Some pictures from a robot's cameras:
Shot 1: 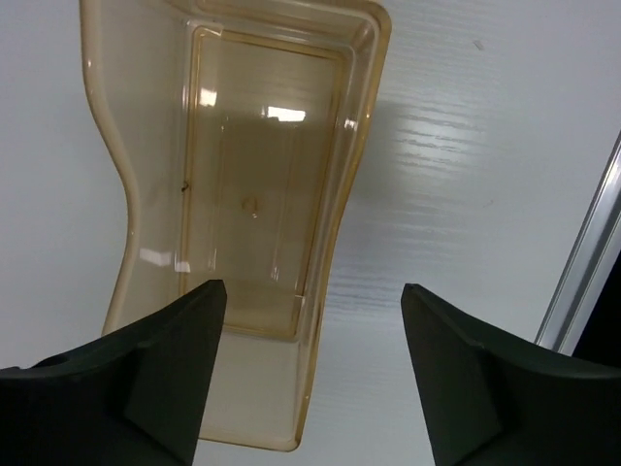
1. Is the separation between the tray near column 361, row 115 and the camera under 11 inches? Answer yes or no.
yes
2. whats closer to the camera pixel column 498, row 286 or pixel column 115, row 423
pixel column 115, row 423
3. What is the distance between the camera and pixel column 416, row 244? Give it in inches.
7.4 inches.
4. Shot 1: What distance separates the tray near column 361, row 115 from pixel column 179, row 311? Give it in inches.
Just about 4.2 inches.
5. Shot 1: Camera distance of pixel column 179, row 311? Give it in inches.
It's about 4.3 inches away.
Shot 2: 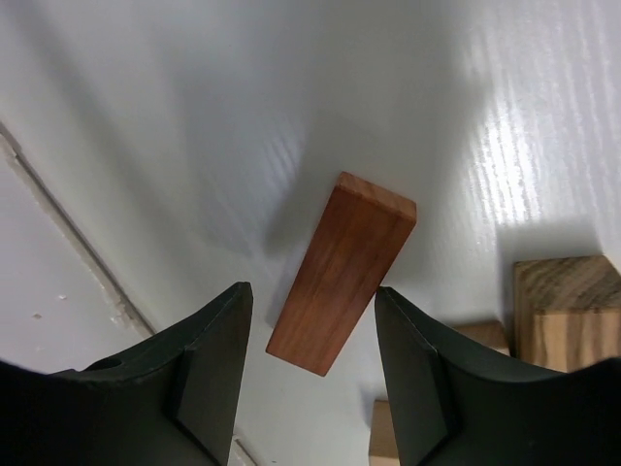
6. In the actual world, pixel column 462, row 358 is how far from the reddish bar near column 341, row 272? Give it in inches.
Straight line: 2.5 inches.
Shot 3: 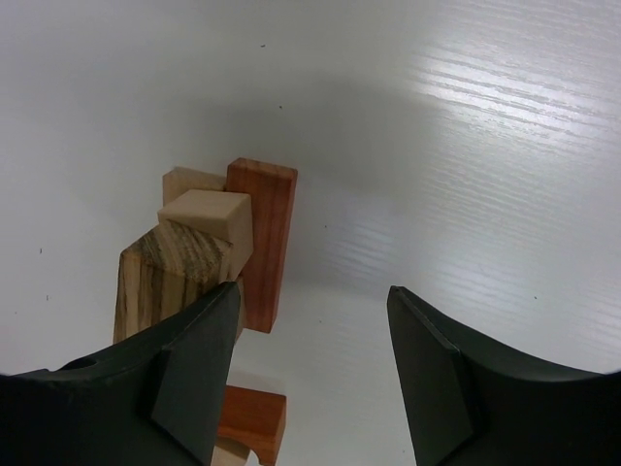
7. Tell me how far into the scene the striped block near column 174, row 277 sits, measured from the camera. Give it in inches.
I'd estimate 4.9 inches.
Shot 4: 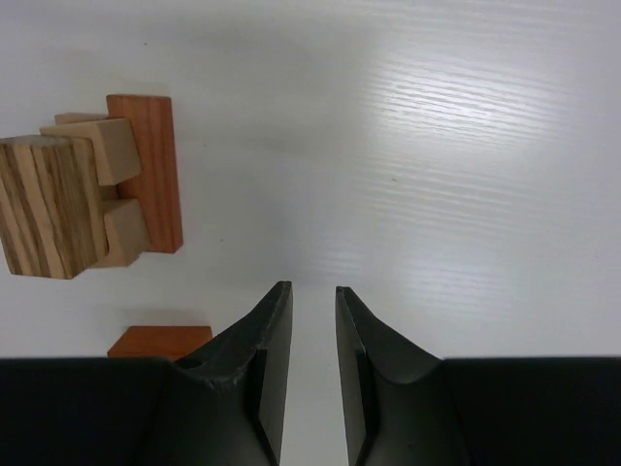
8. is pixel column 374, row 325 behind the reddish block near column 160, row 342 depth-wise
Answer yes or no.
no
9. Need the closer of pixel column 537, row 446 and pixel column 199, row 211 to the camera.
It's pixel column 537, row 446.
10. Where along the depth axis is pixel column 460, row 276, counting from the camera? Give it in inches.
The depth is 9.3 inches.
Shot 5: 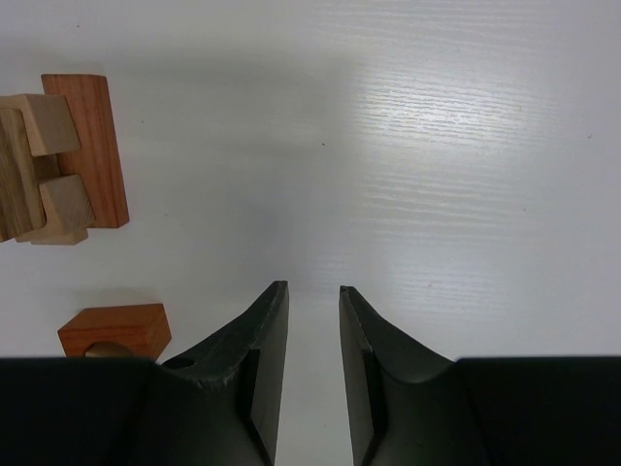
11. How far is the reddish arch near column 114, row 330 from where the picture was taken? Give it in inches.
The camera is 9.6 inches from the reddish arch near column 114, row 330.
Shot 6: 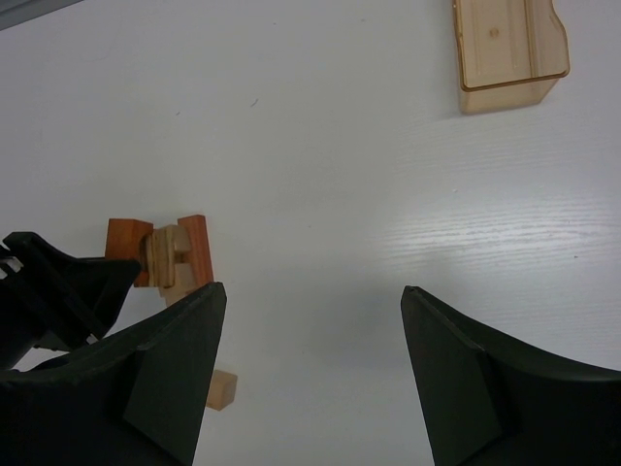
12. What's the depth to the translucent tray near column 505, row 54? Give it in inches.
It's 14.3 inches away.
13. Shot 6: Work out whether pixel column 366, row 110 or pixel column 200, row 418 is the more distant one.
Pixel column 366, row 110 is deeper.
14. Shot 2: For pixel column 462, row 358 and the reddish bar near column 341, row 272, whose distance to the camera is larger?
That would be the reddish bar near column 341, row 272.
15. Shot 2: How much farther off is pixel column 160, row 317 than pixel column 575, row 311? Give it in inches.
I'd say 3.2 inches.
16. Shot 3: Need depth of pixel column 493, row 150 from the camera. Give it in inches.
About 6.4 inches from the camera.
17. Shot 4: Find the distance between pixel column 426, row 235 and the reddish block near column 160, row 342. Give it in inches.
Straight line: 7.2 inches.
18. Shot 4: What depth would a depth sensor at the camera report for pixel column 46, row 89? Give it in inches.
Estimated at 8.4 inches.
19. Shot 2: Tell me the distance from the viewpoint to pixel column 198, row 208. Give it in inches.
About 6.2 inches.
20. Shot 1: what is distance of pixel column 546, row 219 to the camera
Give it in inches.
Pixel column 546, row 219 sits about 7.2 inches away.
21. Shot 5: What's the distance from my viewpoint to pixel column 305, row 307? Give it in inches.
About 10.4 inches from the camera.
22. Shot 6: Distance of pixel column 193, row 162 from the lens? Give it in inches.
Looks like 18.3 inches.
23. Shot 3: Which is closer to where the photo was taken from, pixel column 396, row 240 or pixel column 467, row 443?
Pixel column 467, row 443 is the nearer one.
